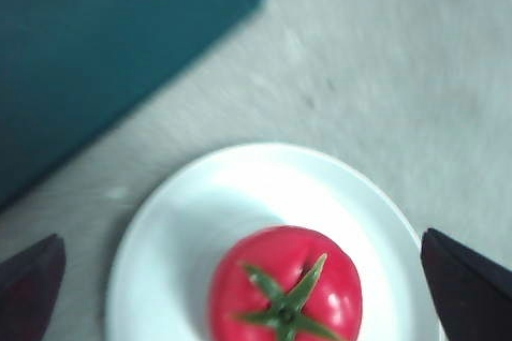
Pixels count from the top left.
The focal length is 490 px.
Calculate the tool-frame translation, excluding approach, that aligns the gripper with the tomato. Measure in mm.
=> right: 18 millimetres and down: 80 millimetres
How far sideways must you move the gripper to be aligned with the plate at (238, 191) (mm)?
=> left: 5 millimetres
How far from the camera would you say the tomato is (mm)?
=> 230 millimetres
how far do the fingers have to go forward to get to the plate
Measure in mm.
=> 168 millimetres
